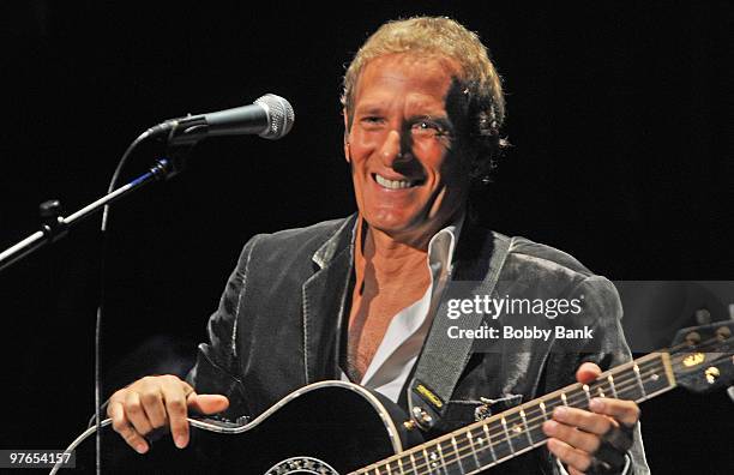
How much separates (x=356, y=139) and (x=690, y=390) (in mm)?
1201

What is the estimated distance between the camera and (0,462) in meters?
6.25

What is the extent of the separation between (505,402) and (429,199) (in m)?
0.59

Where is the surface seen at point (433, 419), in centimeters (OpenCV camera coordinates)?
(17, 46, 551)

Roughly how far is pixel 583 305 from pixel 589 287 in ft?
0.16

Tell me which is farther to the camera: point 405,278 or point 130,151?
point 405,278

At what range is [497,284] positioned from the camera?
5.65 m

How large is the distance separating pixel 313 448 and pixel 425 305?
0.54m

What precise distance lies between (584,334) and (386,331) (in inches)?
22.3

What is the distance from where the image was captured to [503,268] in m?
5.66

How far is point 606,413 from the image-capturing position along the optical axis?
201 inches

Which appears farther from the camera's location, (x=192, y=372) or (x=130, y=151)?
(x=192, y=372)

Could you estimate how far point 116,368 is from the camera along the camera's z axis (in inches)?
243

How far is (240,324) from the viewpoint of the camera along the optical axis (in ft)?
19.7

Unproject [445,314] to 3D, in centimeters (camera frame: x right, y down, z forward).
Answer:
(20, 20, 568)

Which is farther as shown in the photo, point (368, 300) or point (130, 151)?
point (368, 300)

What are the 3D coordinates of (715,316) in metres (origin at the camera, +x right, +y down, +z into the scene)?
(0.85, 0.19, 5.37)

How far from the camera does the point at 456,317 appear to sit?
5652 mm

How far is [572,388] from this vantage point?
17.1 ft

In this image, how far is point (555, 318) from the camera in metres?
5.55

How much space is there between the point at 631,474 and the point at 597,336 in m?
0.38
